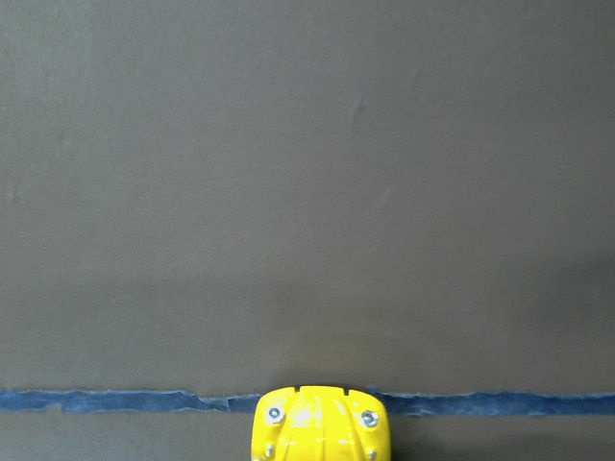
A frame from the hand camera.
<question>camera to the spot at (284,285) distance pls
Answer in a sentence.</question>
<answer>The spot at (284,285) has a depth from the camera of 162 millimeters.</answer>
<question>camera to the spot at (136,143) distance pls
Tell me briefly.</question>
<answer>The spot at (136,143) is at a depth of 155 millimeters.</answer>
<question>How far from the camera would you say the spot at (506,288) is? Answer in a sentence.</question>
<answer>The distance from the camera to the spot at (506,288) comes out to 158 millimeters.</answer>
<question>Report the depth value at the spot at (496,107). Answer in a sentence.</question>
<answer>The camera is separated from the spot at (496,107) by 147 millimeters.</answer>
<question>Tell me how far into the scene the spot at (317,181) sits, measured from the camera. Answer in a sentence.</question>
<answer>The spot at (317,181) lies at roughly 154 millimeters from the camera.</answer>
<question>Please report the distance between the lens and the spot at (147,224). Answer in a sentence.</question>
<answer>The camera sees the spot at (147,224) at a depth of 160 millimeters.</answer>
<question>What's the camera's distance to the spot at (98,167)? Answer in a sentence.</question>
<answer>Measured from the camera, the spot at (98,167) is 157 millimeters away.</answer>
